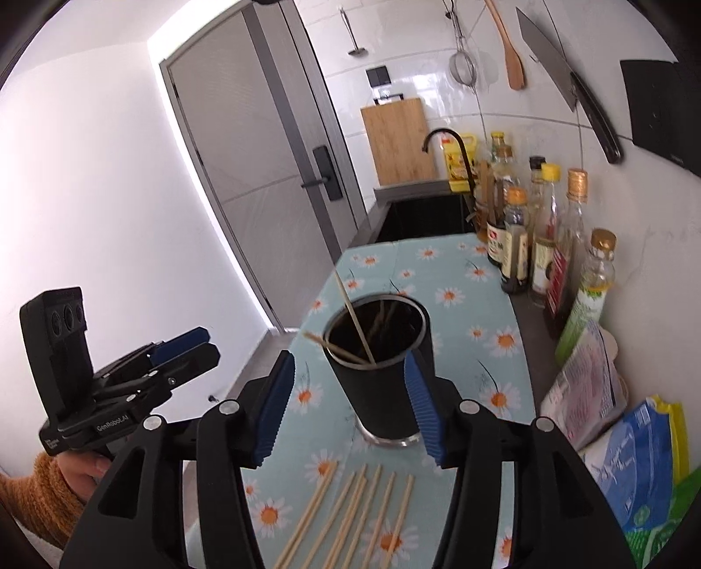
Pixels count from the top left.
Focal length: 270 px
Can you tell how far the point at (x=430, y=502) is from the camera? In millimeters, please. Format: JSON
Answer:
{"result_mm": 223}
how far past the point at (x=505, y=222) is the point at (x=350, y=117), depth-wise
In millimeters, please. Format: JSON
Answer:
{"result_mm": 583}
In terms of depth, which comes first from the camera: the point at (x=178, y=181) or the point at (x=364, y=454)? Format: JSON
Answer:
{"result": "point at (x=364, y=454)"}
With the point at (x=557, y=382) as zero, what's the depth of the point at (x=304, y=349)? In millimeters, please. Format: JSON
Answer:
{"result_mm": 278}
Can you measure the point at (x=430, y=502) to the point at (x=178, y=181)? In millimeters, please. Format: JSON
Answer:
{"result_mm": 1743}
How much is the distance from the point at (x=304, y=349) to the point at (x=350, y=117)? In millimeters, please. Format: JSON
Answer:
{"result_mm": 986}
